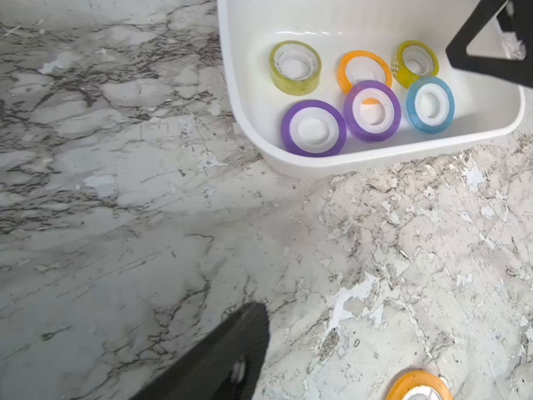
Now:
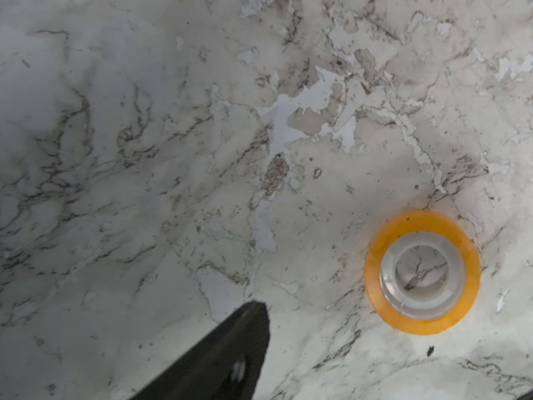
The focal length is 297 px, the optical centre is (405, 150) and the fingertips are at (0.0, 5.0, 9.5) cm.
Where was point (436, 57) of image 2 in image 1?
[427, 271]
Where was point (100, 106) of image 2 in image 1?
[218, 289]
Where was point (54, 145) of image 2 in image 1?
[169, 317]
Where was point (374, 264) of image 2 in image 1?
out of view
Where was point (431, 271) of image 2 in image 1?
out of view
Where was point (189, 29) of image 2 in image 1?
[294, 243]
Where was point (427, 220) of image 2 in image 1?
[424, 377]
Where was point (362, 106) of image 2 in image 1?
[388, 297]
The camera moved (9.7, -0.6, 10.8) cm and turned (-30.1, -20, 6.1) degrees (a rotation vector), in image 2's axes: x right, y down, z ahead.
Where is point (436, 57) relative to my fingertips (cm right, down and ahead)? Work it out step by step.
In image 1: (427, 271)
Lens distortion: small
With the camera's turn undone = (427, 271) rotated by (30.1, 20, -6.1) degrees = (541, 102)
Shift in x = 541 - 436 = 105 px
Pixels from centre = 541 - 405 = 136 px
Depth = (focal length * move right - pixels from centre * move ahead) / shift = (297 * 9.7 - 136 * 10.8) / 105 = (2880.9 - 1468.8) / 105 = 1412.1 / 105 = 13.4 cm
Right of the camera ~ 1.4 cm
Down from the camera ~ -3.9 cm
From the fingertips = (right, down, depth) - fingertips = (1.4, -3.9, 13.4) - (0.0, 5.0, 9.5) = (1.4, -8.9, 3.9) cm
Between the fingers? no
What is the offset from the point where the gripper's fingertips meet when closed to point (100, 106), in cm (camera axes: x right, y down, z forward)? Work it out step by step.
In image 1: (218, 289)
Lens distortion: small
With the camera's turn undone = (218, 289) rotated by (30.1, 20, -6.1) degrees = (357, 127)
Shift in x = 357 - 100 = 257 px
Pixels from centre = 357 - 405 = -48 px
Depth = (focal length * move right - pixels from centre * move ahead) / shift = (297 * 9.7 - (-48) * 10.8) / 257 = (2880.9 - (-518.4)) / 257 = 3399.3 / 257 = 13.2 cm
Right of the camera ~ -13.6 cm
Down from the camera ~ -1.8 cm
From the fingertips = (right, down, depth) - fingertips = (-13.6, -1.8, 13.2) - (0.0, 5.0, 9.5) = (-13.6, -6.8, 3.7) cm
Between the fingers? no
